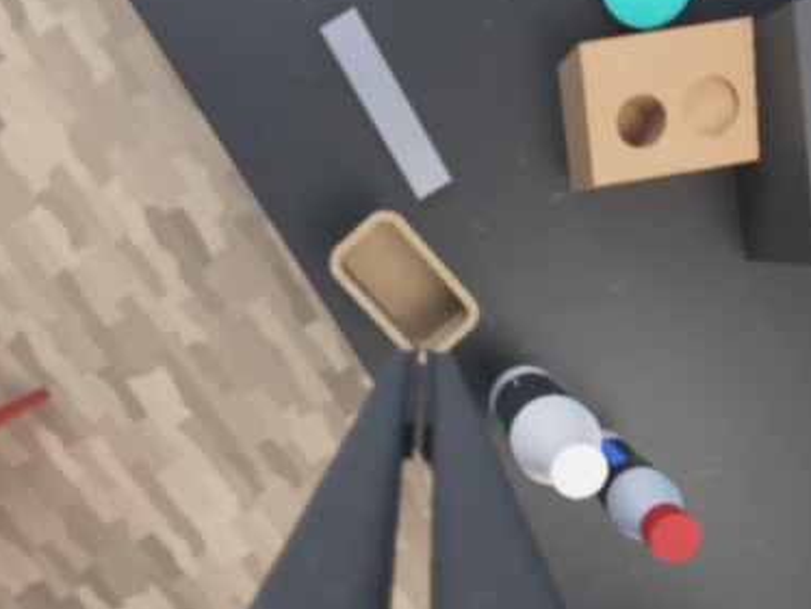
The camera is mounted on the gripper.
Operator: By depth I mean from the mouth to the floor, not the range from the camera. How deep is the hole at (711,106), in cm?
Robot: 0.5
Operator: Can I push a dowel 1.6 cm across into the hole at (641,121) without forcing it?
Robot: Yes
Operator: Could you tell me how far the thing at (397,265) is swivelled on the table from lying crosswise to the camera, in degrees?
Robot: 48
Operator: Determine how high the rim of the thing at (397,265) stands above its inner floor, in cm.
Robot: 3.9
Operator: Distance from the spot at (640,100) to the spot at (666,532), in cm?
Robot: 26.9
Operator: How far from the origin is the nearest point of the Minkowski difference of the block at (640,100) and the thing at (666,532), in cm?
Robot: 18.5
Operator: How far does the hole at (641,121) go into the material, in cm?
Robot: 2.8
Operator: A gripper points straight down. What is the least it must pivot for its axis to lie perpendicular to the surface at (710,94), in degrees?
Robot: 1
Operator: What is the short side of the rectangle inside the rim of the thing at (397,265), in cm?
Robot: 4.4
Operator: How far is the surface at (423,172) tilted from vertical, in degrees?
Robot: 90
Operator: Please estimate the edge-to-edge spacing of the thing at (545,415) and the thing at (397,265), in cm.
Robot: 5.5
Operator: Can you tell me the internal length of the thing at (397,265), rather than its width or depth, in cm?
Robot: 8.5
